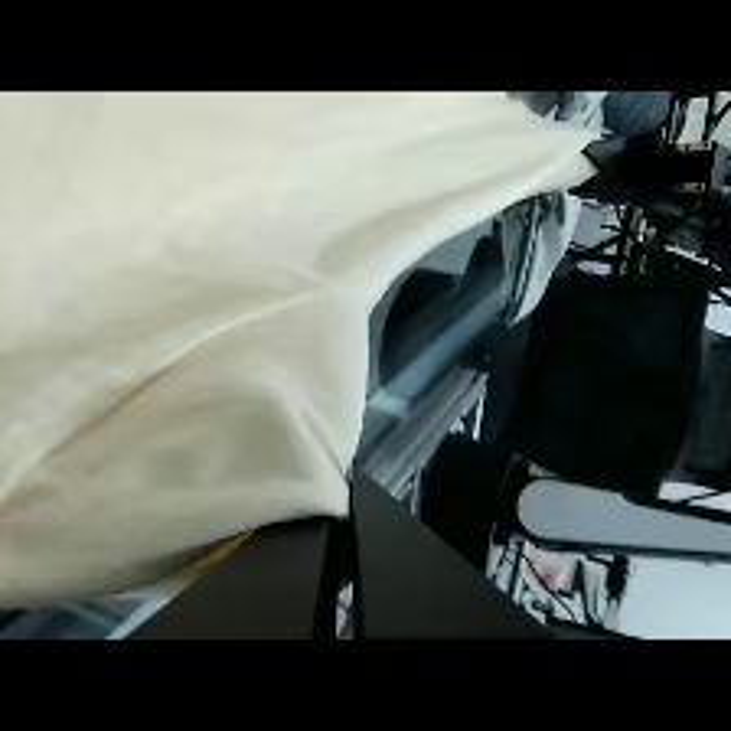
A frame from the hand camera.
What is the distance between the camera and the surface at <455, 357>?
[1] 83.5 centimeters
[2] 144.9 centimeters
[1] 83.5 centimeters

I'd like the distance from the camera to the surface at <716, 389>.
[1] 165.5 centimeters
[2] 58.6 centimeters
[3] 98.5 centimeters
[1] 165.5 centimeters

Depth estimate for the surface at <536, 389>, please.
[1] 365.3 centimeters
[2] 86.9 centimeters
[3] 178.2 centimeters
[3] 178.2 centimeters

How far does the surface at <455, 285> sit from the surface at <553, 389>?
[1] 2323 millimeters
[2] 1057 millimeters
[2] 1057 millimeters

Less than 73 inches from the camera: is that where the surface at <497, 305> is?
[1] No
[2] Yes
[2] Yes

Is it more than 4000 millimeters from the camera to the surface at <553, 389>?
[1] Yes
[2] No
[2] No

